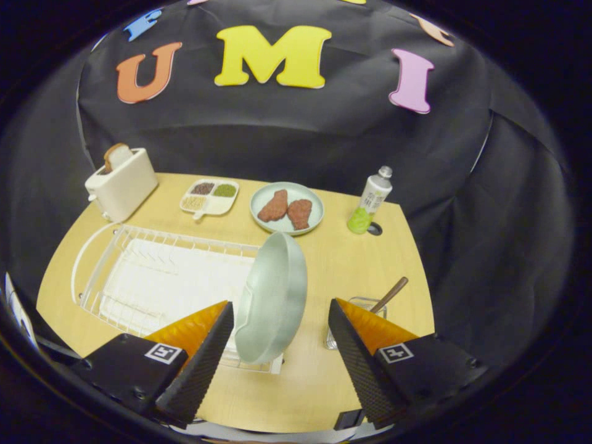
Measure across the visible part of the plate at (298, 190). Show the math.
Physical span ≈ 21.6 cm
Edge pixels: (250, 201), (323, 214)
Apparent span = sqrt((323 - 250)^2 + (214 - 201)^2) = 74 px
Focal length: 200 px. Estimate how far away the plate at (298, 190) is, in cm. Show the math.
Distance = focal length * physical span / apparent span = 200 * 21.6 / 74 = 58.4 cm
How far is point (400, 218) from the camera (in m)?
0.62
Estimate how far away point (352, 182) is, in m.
0.73
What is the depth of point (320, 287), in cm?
41.9
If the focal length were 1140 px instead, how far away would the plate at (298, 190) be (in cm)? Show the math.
Distance = focal length * physical span / apparent span = 1140 * 21.6 / 74 = 332.8 cm
